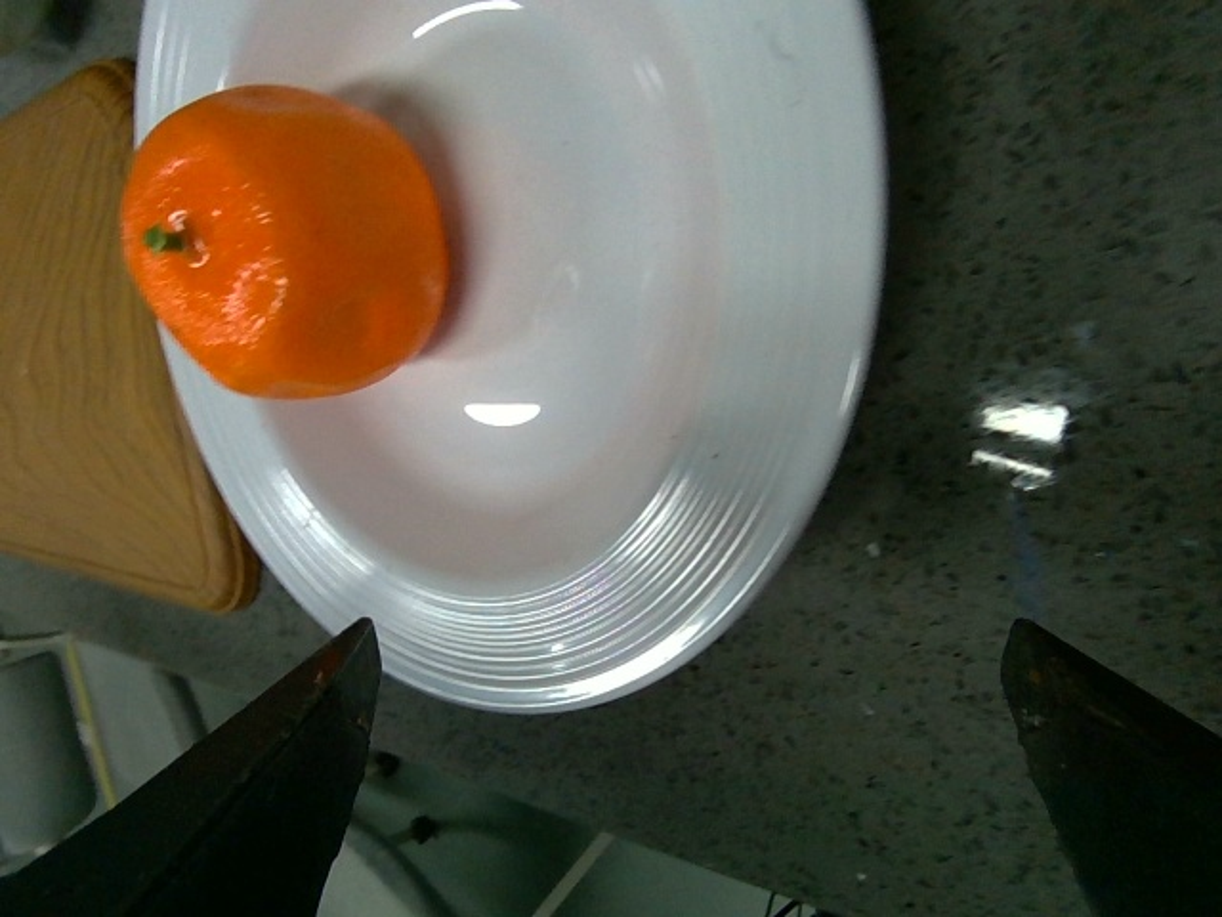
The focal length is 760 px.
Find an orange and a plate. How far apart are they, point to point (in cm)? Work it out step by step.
Orange: pixel (281, 218), depth ≈ 15.4 cm
Plate: pixel (569, 491), depth ≈ 18.6 cm
Difference in the image plane ≈ 8.1 cm
Depth difference = 18.6 - 15.4 = 3.2 cm
Straight-line distance = √(difference in the image plane² + depth difference²) = √(8.1² + 3.2²) = 8.7 cm
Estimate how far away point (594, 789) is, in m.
0.23
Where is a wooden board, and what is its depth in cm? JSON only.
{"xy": [107, 495], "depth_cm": 33.7}
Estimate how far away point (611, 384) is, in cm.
17.8
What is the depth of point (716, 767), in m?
0.20
